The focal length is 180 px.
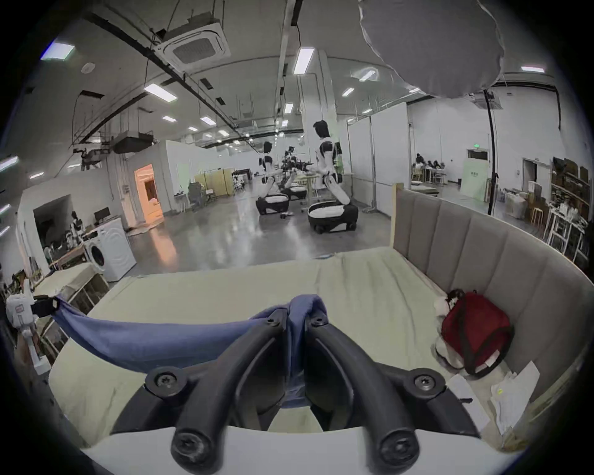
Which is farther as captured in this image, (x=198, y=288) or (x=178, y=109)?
(x=178, y=109)

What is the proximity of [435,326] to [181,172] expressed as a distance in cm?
812.7

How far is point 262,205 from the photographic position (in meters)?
3.632

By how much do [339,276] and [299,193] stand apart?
410.5cm

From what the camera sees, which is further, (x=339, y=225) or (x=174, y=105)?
(x=174, y=105)

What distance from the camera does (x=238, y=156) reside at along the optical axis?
265.48 inches

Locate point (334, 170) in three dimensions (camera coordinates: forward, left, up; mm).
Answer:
(2138, -487, 877)

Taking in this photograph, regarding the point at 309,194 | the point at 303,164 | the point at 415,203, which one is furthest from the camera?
the point at 309,194

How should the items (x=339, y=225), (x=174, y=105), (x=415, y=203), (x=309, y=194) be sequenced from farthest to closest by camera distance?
(x=174, y=105), (x=309, y=194), (x=339, y=225), (x=415, y=203)

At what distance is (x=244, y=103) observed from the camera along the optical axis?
6153 mm

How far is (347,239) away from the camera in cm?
222.7

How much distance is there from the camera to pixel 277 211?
369.6 centimetres

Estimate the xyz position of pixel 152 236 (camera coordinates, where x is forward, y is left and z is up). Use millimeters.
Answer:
(3656, 3841, 46)

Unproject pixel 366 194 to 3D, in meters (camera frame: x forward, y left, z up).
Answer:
(3.320, -1.410, 0.890)

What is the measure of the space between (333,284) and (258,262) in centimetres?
138.7

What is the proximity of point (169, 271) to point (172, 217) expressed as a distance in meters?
4.518

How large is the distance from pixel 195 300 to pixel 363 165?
350.7cm

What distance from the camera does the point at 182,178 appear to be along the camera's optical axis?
600.2 centimetres

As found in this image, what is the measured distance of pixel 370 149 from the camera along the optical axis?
109.22 inches

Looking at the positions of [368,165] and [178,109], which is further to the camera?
[178,109]

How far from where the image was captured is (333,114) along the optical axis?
2.818m

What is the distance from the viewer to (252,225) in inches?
128.75

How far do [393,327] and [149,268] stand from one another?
313.2 centimetres
